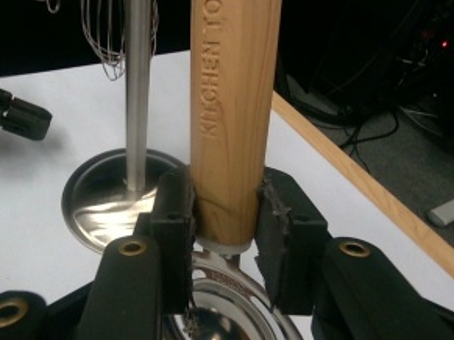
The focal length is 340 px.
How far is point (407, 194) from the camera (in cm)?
135.0
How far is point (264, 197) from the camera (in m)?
0.093
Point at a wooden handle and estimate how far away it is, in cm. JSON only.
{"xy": [234, 25], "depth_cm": 8.0}
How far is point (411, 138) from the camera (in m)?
1.604
